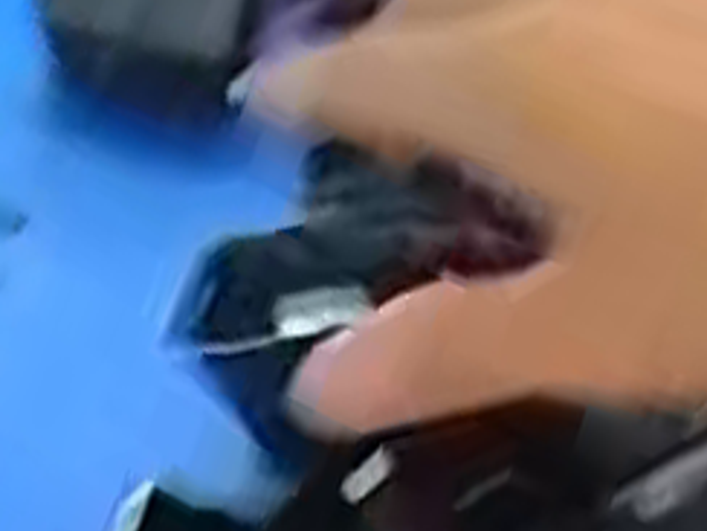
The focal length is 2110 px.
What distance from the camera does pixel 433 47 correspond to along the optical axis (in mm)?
396

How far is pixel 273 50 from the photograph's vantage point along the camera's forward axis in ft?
1.824

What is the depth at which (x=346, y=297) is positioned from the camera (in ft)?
1.491

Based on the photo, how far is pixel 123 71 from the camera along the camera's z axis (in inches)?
23.12

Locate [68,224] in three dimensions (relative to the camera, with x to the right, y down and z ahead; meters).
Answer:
(-0.078, -0.011, 0.572)

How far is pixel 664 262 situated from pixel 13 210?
0.869 feet

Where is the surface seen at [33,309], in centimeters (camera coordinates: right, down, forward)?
(-8.5, 1.2, 55.8)

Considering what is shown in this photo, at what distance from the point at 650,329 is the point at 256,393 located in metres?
0.107

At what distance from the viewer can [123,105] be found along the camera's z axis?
1.944 ft

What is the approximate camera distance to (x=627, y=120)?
1.167 feet

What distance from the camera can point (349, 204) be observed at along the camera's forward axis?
0.460 m

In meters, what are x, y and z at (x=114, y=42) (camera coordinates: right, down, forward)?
(-0.066, -0.062, 0.584)

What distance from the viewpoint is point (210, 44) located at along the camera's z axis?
567mm

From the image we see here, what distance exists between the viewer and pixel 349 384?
0.399m
